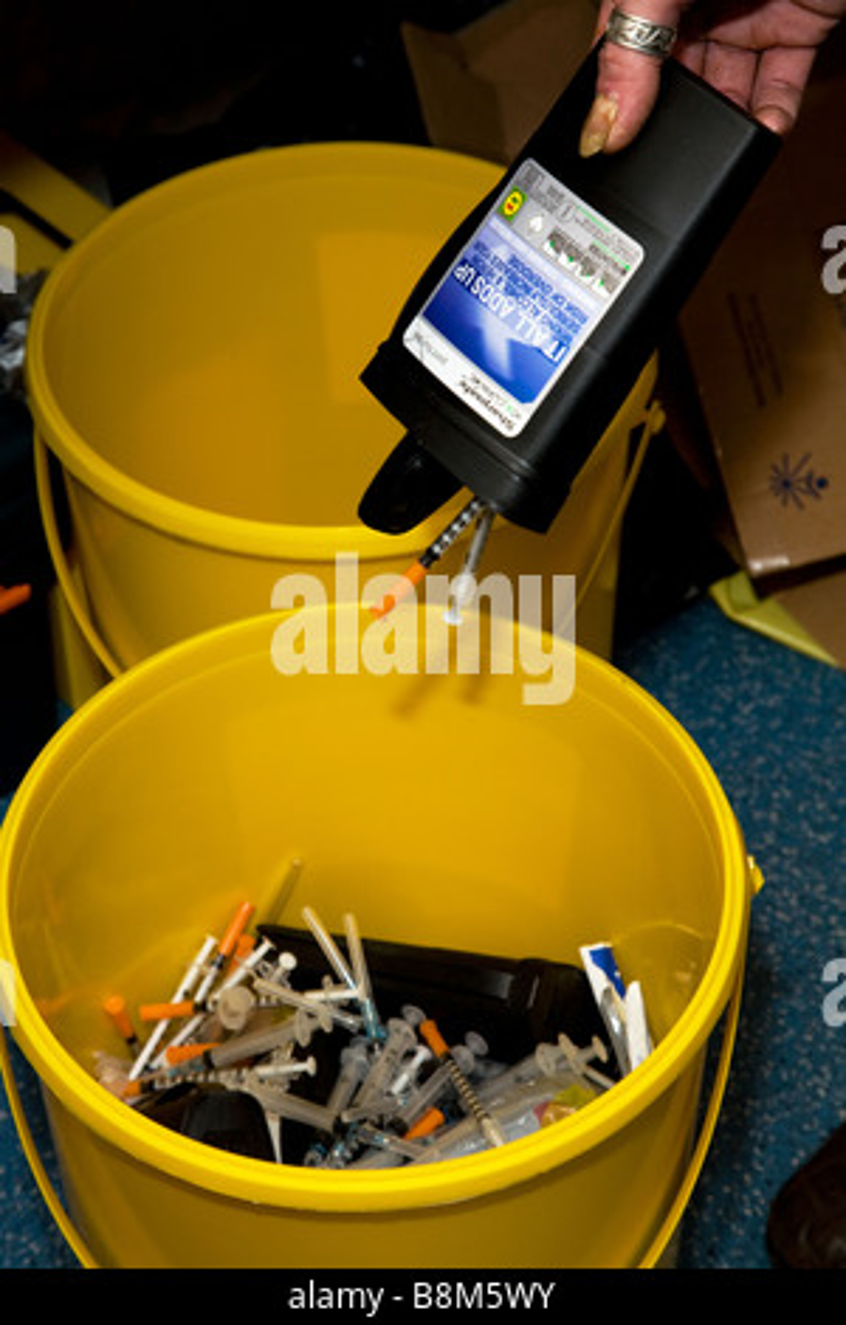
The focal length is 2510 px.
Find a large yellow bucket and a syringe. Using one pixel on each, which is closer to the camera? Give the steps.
Large yellow bucket: pixel (260, 393), depth ≈ 135.1 cm
Syringe: pixel (430, 556), depth ≈ 105.7 cm
Comparison: 105.7 < 135.1
Answer: syringe
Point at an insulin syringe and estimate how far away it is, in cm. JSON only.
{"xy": [438, 551], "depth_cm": 105.6}
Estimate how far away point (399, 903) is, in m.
1.202
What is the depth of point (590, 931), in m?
1.163
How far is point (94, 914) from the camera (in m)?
1.097
